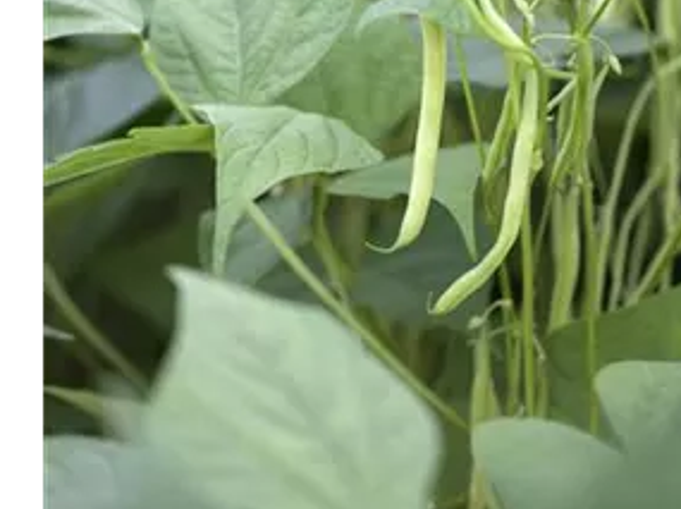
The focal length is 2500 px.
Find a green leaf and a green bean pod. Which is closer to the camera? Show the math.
Green leaf: at (295, 424), depth ≈ 89.6 cm
Green bean pod: at (510, 204), depth ≈ 111.3 cm
Comparison: 89.6 < 111.3
Closer to the camera: green leaf
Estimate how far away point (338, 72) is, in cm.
132.8
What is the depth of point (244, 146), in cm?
115.4
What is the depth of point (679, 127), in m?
1.498
